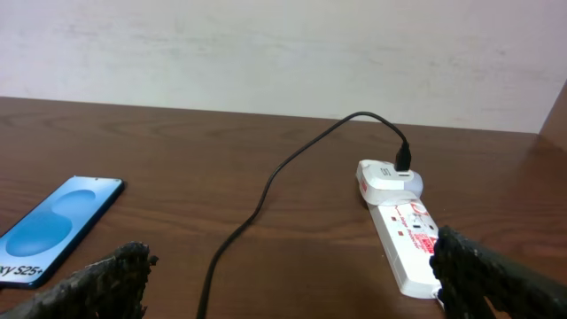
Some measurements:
(1) camera to the phone distance pls
[1] 282 millimetres
[2] 419 millimetres
[3] 621 millimetres
[4] 190 millimetres
Solution: [1]
(2) Gripper needs to go left or right to reach the phone?
[1] right
[2] left
Solution: [2]
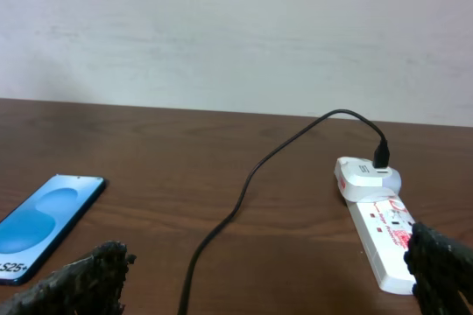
(3) camera to the phone distance pls
[1] 81 millimetres
[2] 150 millimetres
[3] 281 millimetres
Solution: [3]
(4) Gripper needs to go left or right to reach the phone?
[1] right
[2] left
Solution: [2]
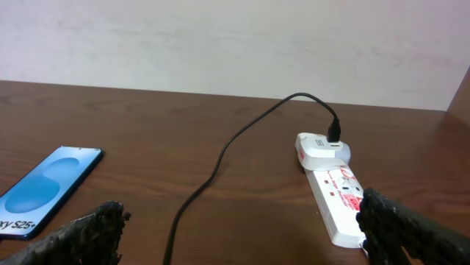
(5) camera to the phone distance pls
[1] 65 millimetres
[2] 282 millimetres
[3] 136 millimetres
Solution: [2]
(6) Gripper needs to go left or right to reach the phone?
[1] right
[2] left
Solution: [2]
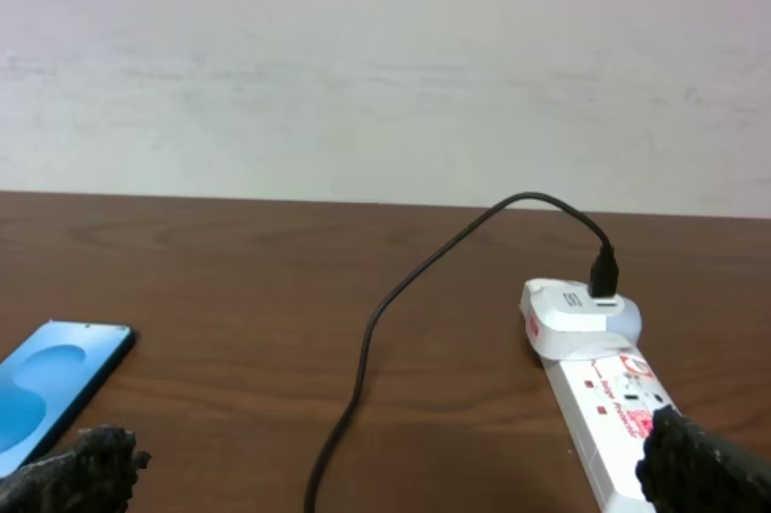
(7) camera to the phone distance pls
[1] 182 millimetres
[2] 510 millimetres
[3] 305 millimetres
[4] 853 millimetres
Solution: [3]
(8) Gripper needs to go left or right to reach the phone?
[1] left
[2] right
Solution: [1]
